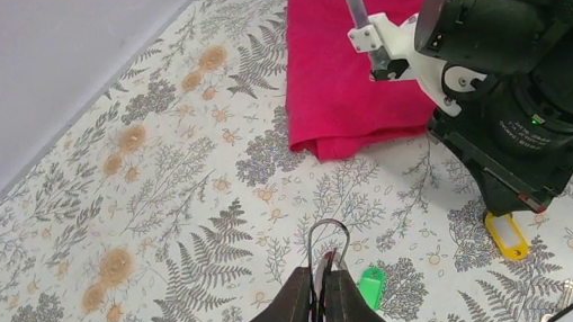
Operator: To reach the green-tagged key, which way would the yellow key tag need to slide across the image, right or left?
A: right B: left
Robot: B: left
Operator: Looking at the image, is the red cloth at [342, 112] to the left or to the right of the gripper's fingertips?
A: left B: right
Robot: B: right
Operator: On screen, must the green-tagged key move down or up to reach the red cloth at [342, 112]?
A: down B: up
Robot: B: up
